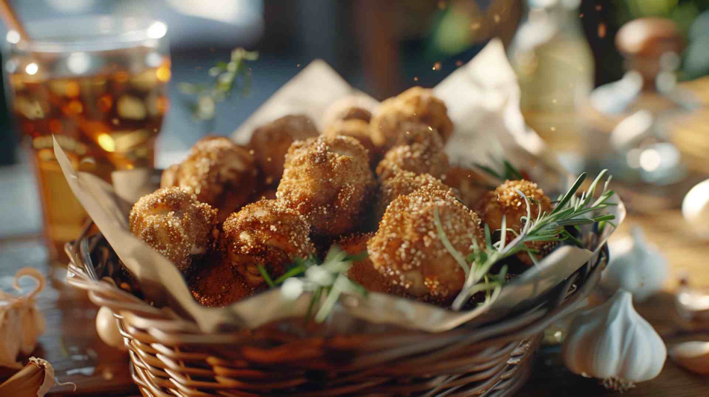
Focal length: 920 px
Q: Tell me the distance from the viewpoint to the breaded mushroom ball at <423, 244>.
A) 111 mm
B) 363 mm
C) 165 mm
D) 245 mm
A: B
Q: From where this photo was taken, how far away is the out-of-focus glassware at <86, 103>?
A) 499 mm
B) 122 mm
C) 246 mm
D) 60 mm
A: A
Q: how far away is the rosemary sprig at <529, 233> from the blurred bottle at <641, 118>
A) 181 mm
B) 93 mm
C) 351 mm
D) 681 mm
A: C
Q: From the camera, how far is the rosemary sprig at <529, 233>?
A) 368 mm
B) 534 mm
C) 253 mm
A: A
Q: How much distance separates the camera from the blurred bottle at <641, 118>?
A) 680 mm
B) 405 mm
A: A
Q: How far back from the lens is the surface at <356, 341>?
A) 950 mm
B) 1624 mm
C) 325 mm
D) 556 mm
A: C
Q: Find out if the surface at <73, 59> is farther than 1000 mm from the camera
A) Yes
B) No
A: B
